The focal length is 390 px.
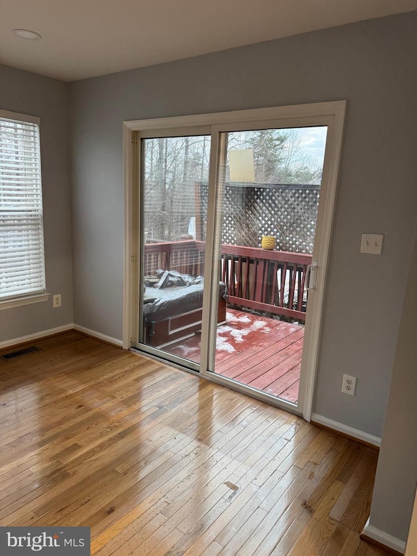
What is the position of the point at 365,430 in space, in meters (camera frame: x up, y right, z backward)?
(-0.97, 1.00, -2.46)

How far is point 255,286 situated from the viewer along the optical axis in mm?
2916

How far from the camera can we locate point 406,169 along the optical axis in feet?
6.93

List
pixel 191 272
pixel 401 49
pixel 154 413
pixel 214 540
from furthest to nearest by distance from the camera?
1. pixel 191 272
2. pixel 154 413
3. pixel 401 49
4. pixel 214 540

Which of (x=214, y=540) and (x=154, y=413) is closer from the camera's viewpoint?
(x=214, y=540)

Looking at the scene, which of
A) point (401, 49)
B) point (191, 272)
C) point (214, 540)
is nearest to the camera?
point (214, 540)

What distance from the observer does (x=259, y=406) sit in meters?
2.82

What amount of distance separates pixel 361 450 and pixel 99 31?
122 inches

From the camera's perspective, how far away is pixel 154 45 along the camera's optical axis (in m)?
2.65

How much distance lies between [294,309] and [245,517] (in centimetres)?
136

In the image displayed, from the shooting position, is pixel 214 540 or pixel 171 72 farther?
pixel 171 72

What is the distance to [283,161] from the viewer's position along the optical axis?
8.61 ft

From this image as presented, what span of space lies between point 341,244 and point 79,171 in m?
2.65

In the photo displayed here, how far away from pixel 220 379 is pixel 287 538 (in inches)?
56.7

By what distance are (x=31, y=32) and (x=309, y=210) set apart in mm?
2150

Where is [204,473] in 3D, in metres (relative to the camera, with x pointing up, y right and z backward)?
(-1.07, -0.02, -2.12)

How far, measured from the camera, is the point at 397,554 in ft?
5.55

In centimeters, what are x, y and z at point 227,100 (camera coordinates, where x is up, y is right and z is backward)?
(125, 14, -272)

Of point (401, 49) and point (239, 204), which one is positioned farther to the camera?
point (239, 204)

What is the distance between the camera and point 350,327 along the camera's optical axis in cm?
243

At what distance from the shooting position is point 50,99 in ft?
11.9

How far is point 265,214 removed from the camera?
276 centimetres

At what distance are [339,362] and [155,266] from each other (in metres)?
1.79
